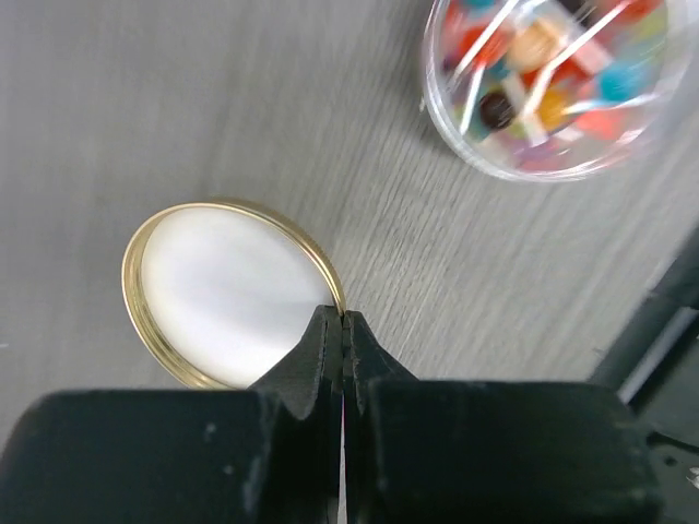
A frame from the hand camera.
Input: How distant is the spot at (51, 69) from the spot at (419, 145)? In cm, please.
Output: about 16.8 cm
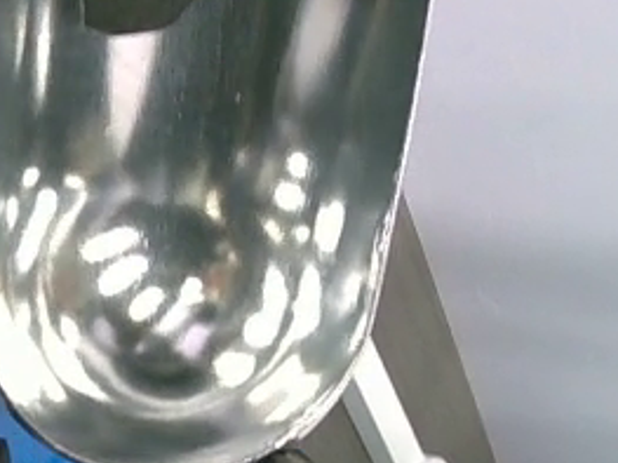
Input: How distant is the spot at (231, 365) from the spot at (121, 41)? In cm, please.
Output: about 4.8 cm
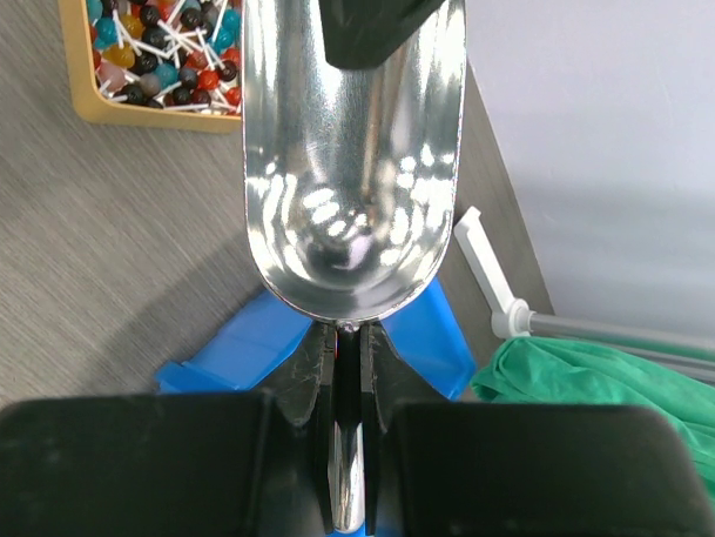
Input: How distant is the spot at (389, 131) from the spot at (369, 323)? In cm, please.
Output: about 5.5 cm
